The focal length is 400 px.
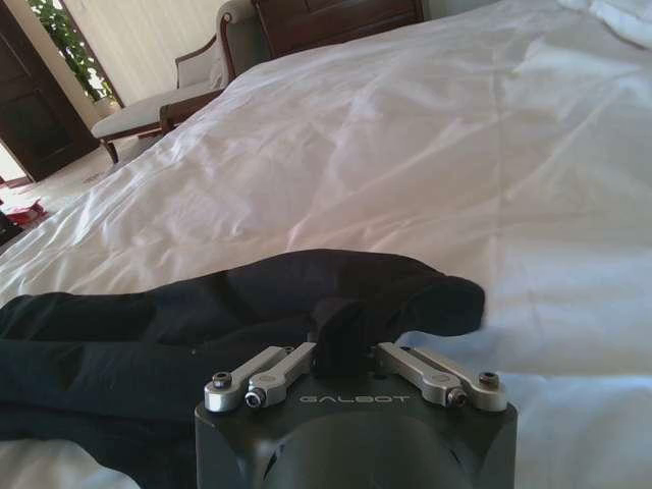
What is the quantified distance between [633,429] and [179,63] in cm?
426.2

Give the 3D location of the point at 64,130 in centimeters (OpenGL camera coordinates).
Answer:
(-300.2, 137.1, -462.6)

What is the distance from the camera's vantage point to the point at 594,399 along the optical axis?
0.703ft

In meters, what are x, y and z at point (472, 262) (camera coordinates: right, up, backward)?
(0.121, -0.012, -0.319)

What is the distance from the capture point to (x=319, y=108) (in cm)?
86.0

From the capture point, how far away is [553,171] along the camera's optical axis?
417 mm

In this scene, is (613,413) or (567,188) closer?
(613,413)

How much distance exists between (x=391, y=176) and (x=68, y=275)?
471 mm

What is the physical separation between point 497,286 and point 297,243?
0.765 feet

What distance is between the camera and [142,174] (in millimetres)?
892

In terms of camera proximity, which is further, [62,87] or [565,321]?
[62,87]

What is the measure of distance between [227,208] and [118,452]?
387 millimetres

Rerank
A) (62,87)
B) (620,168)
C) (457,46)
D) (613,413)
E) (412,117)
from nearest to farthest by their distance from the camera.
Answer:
1. (613,413)
2. (620,168)
3. (412,117)
4. (457,46)
5. (62,87)

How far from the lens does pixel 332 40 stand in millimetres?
2842

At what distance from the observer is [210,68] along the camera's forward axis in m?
3.607

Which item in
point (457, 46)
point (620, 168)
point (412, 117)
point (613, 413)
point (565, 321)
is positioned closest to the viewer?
point (613, 413)

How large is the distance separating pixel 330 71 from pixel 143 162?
548mm

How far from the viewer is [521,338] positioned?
10.20 inches

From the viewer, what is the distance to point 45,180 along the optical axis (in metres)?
4.278

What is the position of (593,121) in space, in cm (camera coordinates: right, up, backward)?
(31.3, 14.5, -45.3)

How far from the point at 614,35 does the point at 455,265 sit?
0.637m

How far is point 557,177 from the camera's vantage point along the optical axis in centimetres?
40.6

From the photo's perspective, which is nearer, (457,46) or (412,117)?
(412,117)
